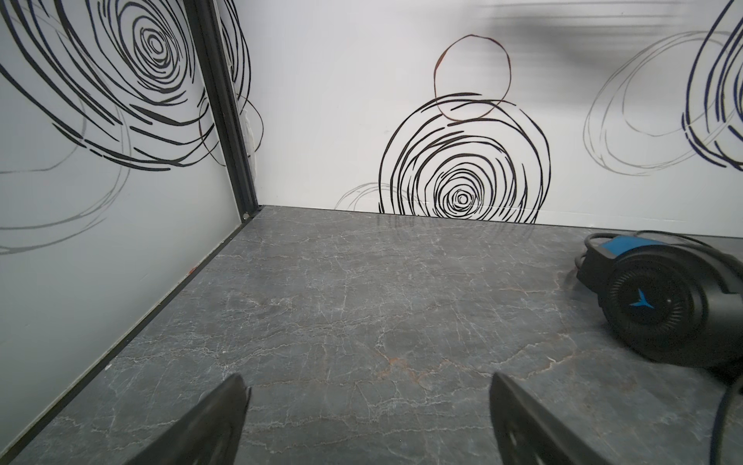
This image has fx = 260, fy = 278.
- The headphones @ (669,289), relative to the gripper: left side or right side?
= right
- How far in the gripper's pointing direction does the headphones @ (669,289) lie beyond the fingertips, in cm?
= 12.1
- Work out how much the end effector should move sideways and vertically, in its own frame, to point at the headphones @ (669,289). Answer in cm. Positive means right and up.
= 27.0, -5.4
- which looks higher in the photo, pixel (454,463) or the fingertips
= the fingertips
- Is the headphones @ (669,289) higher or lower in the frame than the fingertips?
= higher
